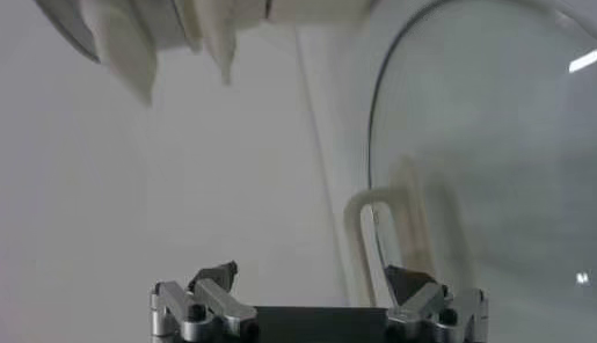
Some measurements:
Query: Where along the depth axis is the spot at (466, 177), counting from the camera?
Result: Depth: 241 mm.
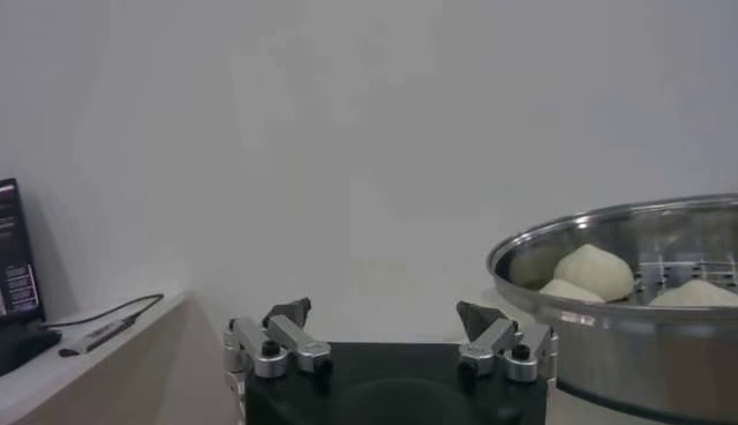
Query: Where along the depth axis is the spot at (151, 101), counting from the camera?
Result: Depth: 636 mm.
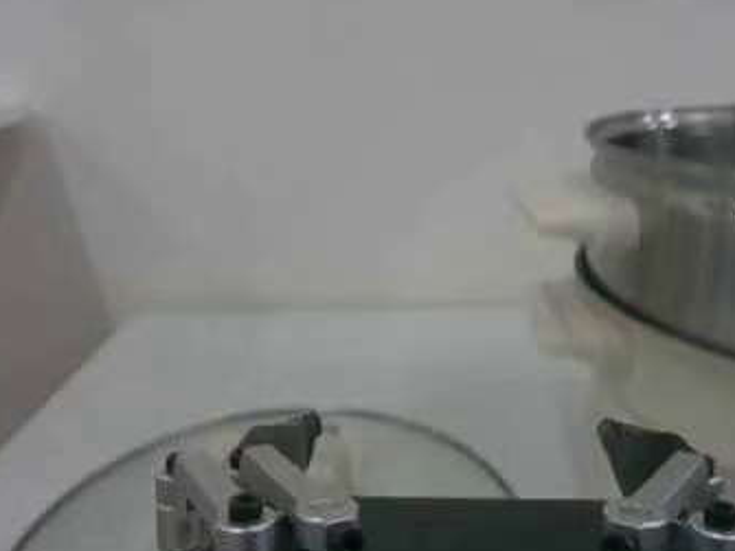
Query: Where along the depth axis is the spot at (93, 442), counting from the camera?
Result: Depth: 551 mm.
